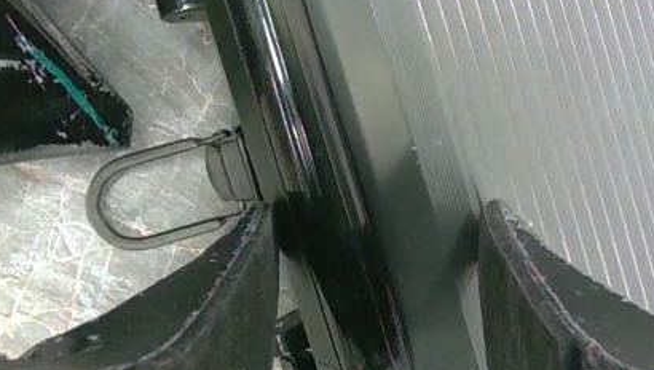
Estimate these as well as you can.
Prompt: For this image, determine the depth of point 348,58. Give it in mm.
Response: Point 348,58 sits about 136 millimetres away.

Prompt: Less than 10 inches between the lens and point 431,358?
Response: yes

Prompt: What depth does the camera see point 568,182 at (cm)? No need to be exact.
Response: About 16 centimetres from the camera.

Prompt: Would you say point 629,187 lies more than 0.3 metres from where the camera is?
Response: no

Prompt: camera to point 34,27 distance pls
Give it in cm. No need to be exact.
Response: Depth: 17 centimetres.

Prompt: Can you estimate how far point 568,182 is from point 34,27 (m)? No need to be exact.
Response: Somewhere around 0.13 metres.

